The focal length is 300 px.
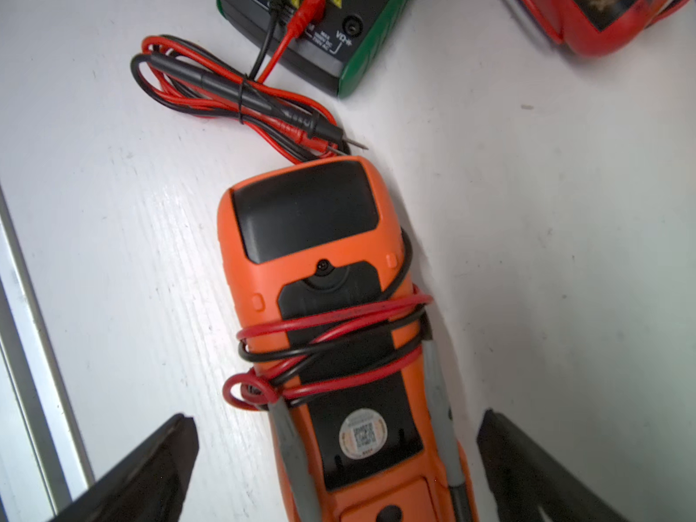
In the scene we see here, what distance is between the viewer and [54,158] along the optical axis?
5.63 inches

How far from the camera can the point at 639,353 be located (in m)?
0.182

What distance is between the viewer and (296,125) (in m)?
0.137

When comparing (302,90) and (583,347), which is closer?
(302,90)

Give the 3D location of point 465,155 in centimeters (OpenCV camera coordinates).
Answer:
(6.5, -5.6, 17.0)

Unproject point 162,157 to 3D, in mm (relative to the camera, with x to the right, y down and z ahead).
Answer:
(-96, -50, 149)

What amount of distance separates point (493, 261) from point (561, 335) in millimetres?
57

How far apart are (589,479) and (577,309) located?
0.090 m

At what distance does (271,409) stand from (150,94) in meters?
0.150

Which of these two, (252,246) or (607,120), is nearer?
(252,246)

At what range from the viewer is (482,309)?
0.557 feet

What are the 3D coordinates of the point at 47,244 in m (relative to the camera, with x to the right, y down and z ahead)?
(-0.152, -0.008, 0.142)

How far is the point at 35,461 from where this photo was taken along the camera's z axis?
0.139m

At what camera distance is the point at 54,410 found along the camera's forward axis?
0.463 ft

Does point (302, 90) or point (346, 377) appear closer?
point (346, 377)

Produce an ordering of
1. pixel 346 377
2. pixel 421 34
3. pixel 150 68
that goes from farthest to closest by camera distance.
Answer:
pixel 421 34 > pixel 150 68 > pixel 346 377

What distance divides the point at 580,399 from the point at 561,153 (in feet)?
0.436

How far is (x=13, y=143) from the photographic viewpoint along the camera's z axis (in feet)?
0.463

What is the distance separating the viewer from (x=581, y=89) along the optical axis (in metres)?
0.181

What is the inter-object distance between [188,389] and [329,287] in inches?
3.83

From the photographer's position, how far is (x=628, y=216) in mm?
183

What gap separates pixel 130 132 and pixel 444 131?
16.8 centimetres

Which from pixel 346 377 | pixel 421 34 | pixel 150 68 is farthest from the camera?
pixel 421 34
